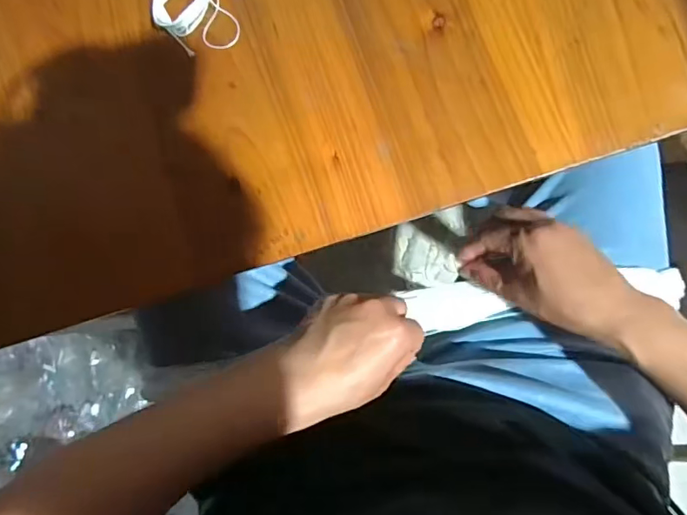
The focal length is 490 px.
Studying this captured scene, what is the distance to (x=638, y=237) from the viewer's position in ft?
1.605

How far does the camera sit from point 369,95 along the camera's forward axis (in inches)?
11.95

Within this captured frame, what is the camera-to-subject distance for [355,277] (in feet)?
3.400

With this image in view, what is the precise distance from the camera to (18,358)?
3.743 feet

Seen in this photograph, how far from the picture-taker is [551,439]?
0.375m

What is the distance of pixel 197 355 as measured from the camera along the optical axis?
1.298ft

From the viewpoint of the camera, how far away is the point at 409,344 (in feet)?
1.192

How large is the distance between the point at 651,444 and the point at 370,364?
247 mm

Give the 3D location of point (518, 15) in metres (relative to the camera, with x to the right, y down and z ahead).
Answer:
(0.104, -0.146, 0.296)

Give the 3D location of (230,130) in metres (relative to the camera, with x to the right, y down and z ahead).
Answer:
(-0.074, -0.083, 0.308)

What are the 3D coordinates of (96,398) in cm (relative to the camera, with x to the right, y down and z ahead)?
(-58.1, 32.8, 112.5)

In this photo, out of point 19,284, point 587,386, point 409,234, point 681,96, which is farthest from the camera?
point 409,234

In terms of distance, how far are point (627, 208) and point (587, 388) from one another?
0.591 feet

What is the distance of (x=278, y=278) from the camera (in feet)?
1.423

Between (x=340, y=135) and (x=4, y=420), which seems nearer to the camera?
(x=340, y=135)

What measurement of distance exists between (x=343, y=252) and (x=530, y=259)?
0.662 meters

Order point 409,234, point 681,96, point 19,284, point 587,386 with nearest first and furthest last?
point 681,96, point 19,284, point 587,386, point 409,234

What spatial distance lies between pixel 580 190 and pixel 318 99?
1.025 feet

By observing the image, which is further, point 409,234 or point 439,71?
point 409,234

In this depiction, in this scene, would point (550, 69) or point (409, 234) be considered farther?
point (409, 234)

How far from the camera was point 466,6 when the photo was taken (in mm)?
298

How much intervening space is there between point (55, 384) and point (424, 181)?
43.03 inches

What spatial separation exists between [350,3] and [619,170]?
0.334 meters
